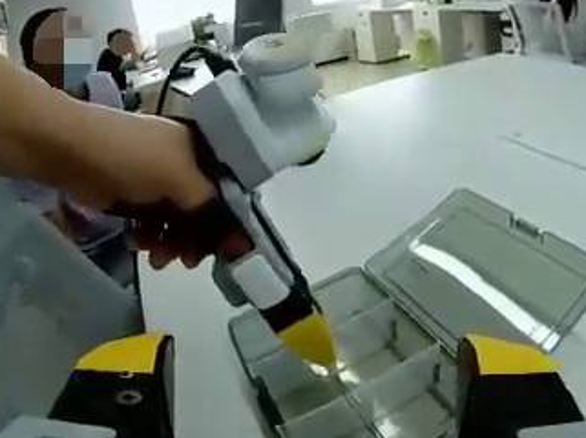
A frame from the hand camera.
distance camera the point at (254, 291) About 20.7 centimeters.
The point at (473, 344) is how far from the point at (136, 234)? It's about 19.7 centimeters.
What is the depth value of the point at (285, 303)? Roughly 21.7 centimeters.
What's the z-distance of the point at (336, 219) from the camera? About 46.7 centimeters from the camera.
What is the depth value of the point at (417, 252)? 31.3 centimeters.
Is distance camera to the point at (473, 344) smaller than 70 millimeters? no
